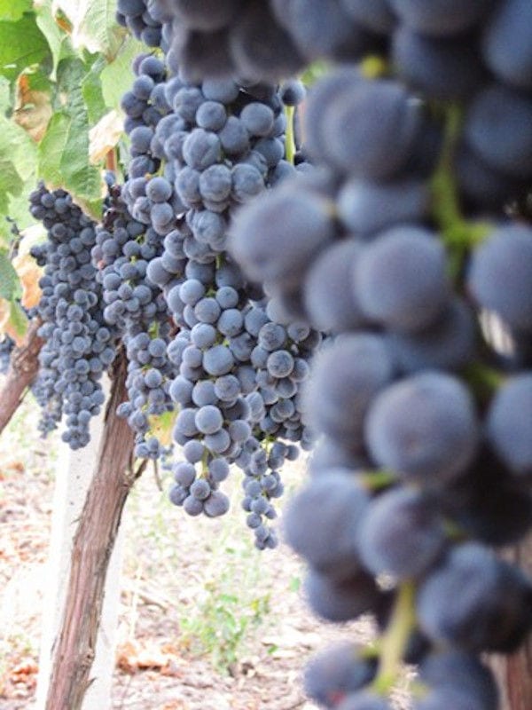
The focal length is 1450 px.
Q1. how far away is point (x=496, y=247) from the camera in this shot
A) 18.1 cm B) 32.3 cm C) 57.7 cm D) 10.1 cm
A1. B

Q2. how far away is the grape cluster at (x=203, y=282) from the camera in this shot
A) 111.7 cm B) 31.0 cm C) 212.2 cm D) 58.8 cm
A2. D

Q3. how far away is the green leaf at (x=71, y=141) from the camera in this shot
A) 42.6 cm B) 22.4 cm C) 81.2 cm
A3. C

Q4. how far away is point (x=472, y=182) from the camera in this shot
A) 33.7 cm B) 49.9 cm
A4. A

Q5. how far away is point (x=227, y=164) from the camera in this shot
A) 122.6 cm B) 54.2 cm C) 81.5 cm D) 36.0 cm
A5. B

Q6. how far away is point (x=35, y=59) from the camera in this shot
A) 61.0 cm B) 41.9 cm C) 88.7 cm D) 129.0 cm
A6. C

